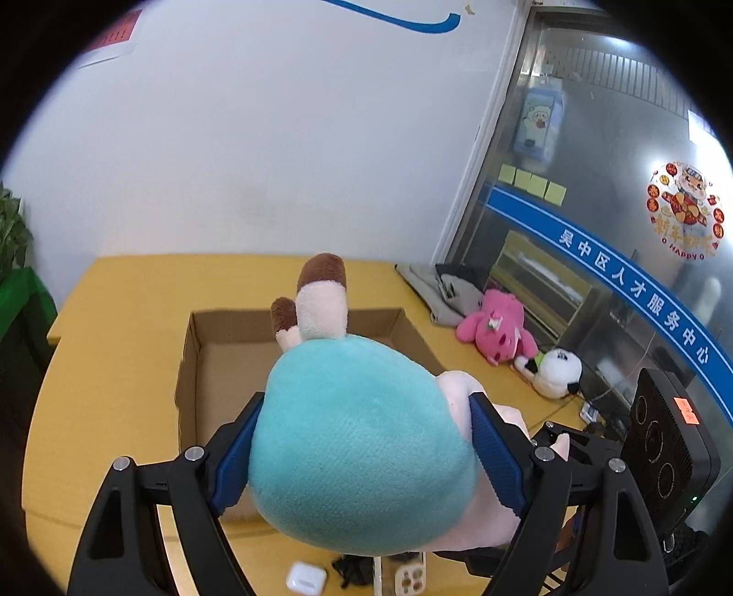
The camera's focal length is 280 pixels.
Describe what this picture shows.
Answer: A black two-jawed gripper holds a turquoise and pale pink plush toy in front of an open cardboard box on a yellow table, with other plush toys near a glass panel on the right.
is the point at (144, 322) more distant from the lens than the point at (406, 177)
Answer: no
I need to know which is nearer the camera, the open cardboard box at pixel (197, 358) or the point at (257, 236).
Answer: the open cardboard box at pixel (197, 358)
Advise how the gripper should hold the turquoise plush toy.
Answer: Squeeze gently from both sides.
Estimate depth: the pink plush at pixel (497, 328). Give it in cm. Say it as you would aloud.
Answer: sixty-seven centimetres
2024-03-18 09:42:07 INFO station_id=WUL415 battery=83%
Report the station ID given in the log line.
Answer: The station ID is WUL415.
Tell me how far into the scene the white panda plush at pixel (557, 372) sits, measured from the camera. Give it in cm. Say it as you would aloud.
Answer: fifty-eight centimetres
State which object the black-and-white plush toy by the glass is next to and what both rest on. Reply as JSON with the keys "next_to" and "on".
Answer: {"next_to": "pink plush toy", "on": "yellow table"}
